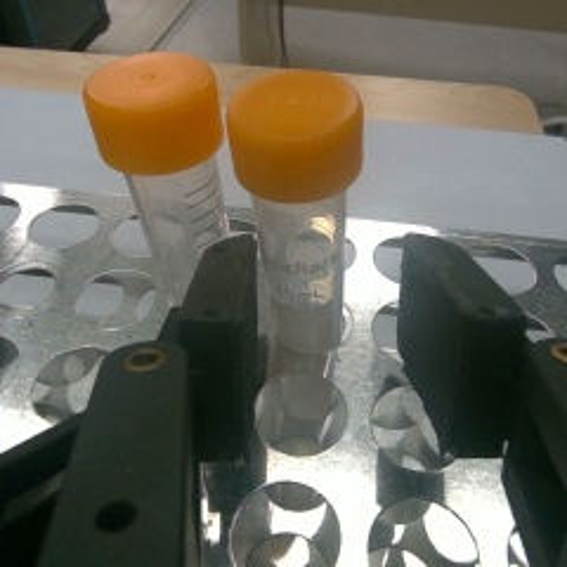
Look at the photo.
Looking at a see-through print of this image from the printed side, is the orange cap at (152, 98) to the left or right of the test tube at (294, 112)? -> left
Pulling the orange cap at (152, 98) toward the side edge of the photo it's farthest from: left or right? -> right
